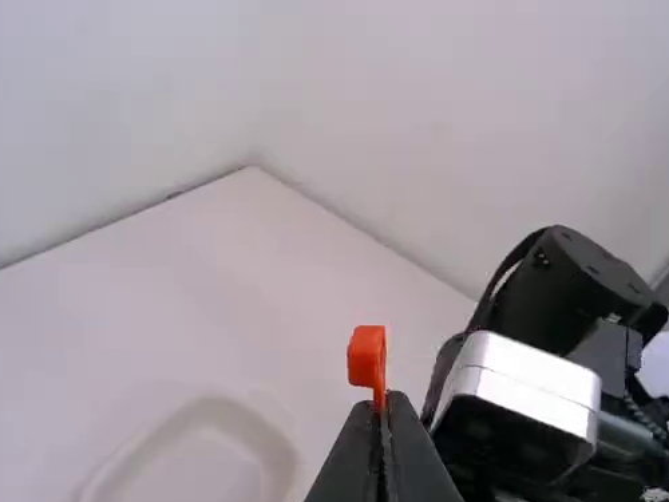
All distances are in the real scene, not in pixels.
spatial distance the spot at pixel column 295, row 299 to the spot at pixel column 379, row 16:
51.4 centimetres.
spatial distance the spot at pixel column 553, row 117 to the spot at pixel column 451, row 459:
80.3 centimetres.
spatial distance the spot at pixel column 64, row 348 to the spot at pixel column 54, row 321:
4.2 centimetres.
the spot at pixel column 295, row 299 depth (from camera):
79.1 centimetres.
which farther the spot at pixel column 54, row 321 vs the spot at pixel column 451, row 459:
The spot at pixel column 54, row 321.
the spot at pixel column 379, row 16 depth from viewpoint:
90.0 centimetres.
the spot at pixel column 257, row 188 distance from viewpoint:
102.7 centimetres.
